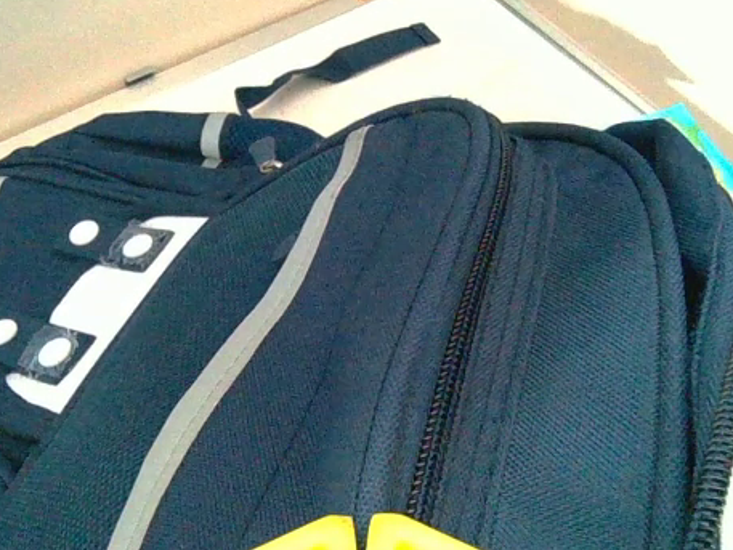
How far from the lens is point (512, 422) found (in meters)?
0.116

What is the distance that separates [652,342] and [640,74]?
0.535 m

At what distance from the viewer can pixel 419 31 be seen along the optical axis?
541 mm

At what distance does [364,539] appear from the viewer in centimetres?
8.2

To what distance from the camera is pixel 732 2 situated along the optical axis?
0.519 m

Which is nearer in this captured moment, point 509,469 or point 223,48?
point 509,469

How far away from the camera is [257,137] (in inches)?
13.79

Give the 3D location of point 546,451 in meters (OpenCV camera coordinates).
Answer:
(0.033, 0.032, 0.113)

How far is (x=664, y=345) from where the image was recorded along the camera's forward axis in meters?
0.125

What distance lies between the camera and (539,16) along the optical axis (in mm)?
602

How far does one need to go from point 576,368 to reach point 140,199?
274 millimetres

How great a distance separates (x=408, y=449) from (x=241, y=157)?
0.891 feet

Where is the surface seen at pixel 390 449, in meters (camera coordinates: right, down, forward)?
(0.004, 0.030, 0.105)

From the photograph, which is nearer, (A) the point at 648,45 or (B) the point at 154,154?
(B) the point at 154,154

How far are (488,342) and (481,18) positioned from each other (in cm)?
50.4

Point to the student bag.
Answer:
[368,299]

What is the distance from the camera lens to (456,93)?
0.508m

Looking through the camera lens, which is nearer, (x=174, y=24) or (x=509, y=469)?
(x=509, y=469)
